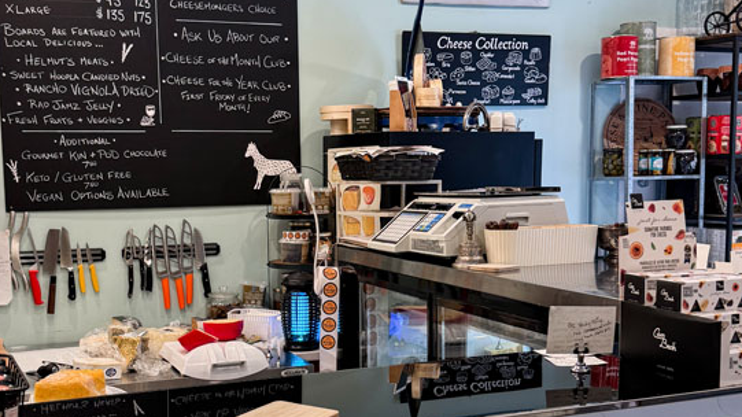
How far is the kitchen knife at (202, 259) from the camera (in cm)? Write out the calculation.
Edge pixels: (195, 228), (206, 299)
True size parallel to the image plane ~ 35.7 cm
Apparent size = sqrt((206 - 195)**2 + (299 - 228)**2) = 72 px
Focal length ~ 930 px
Distance from the camera = focal length * true size / apparent size = 930 * 35.7 / 72 = 461.1 cm
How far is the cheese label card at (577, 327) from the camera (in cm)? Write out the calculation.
Edge pixels: (547, 330), (615, 330)
True size parallel to the image plane ~ 14.7 cm
Apparent size = 615 - 547 = 68 px
Distance from the camera = focal length * true size / apparent size = 930 * 14.7 / 68 = 201.0 cm
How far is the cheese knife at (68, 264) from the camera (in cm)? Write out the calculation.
Edge pixels: (63, 227), (70, 301)
True size parallel to the image plane ~ 34.9 cm
Apparent size = sqrt((70 - 63)**2 + (301 - 227)**2) = 74 px
Distance from the camera = focal length * true size / apparent size = 930 * 34.9 / 74 = 438.6 cm
